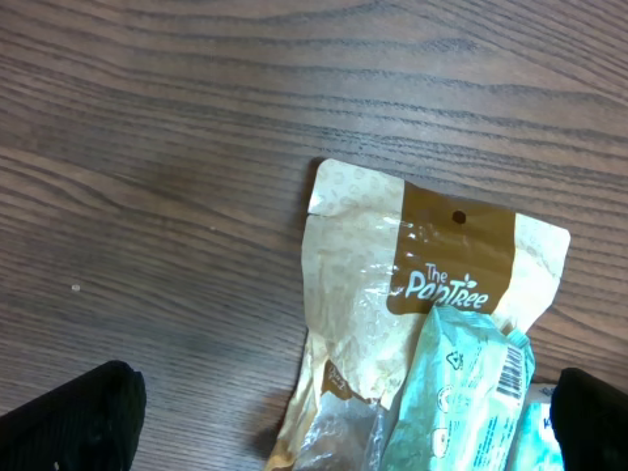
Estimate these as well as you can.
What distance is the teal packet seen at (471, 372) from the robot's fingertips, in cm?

12.6cm

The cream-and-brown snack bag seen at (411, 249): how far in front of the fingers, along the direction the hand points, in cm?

10.7cm

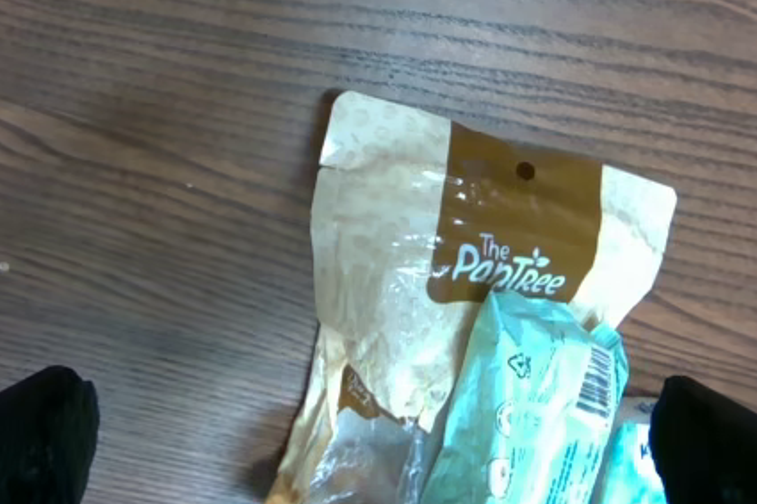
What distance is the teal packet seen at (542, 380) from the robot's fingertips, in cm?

12.6cm

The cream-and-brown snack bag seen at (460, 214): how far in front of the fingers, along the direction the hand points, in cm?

10.7cm

